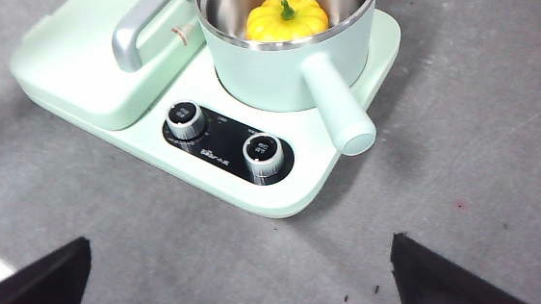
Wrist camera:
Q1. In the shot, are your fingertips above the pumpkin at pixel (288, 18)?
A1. no

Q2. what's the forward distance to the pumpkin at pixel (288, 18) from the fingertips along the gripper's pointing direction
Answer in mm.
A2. about 288 millimetres

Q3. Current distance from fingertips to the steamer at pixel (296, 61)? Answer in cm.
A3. about 24.7 centimetres

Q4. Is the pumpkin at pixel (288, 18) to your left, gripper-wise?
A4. no

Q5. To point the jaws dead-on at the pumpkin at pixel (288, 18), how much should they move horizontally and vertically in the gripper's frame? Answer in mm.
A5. 41 millimetres to the right, then 39 millimetres up

